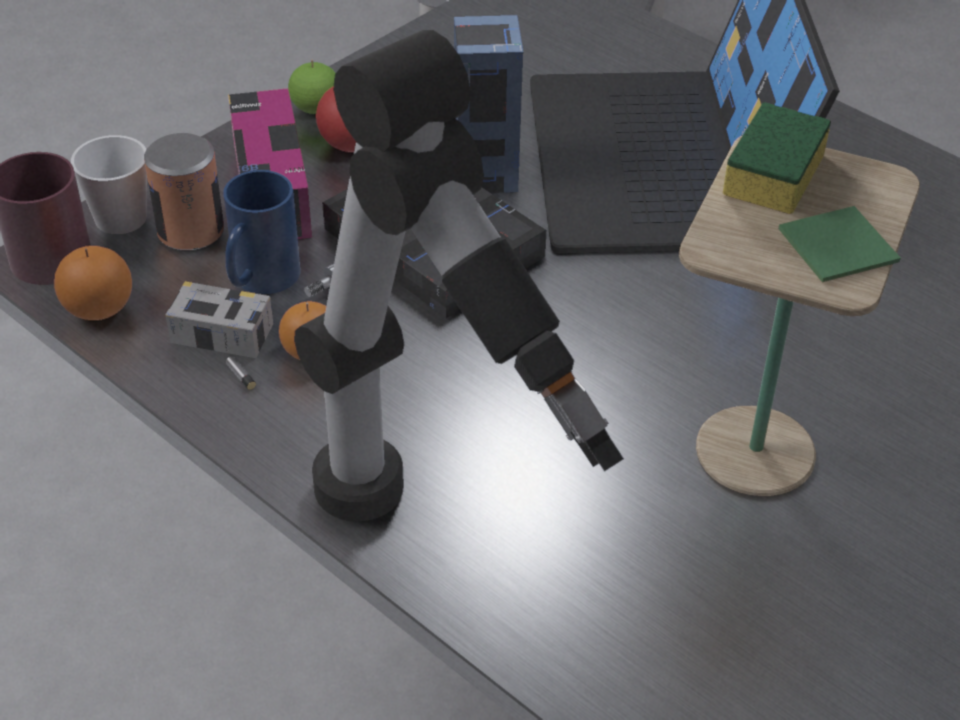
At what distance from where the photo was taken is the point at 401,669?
230.0 centimetres

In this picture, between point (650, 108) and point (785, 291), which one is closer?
point (785, 291)

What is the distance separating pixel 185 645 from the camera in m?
2.327

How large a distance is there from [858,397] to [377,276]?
580 millimetres

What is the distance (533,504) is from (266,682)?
100.4 cm

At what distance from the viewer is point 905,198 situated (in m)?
1.278

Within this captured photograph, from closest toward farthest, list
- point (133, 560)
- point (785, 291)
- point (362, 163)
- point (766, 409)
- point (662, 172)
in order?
1. point (362, 163)
2. point (785, 291)
3. point (766, 409)
4. point (662, 172)
5. point (133, 560)

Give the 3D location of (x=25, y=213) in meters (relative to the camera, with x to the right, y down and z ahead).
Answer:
(-0.466, -0.150, 1.560)

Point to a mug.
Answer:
(261, 233)

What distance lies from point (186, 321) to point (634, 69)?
2.346ft

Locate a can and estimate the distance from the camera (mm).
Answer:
(184, 191), 1610 mm

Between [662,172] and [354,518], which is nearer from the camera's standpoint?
[354,518]

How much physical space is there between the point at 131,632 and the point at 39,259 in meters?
0.911

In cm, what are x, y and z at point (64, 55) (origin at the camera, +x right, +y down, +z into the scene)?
(-95.2, -69.8, 348.8)

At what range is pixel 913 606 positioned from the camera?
1335mm

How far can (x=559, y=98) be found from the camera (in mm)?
1867

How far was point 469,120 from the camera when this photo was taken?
1677mm

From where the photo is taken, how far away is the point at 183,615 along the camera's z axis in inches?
93.19

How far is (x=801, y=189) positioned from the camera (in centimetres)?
126.1
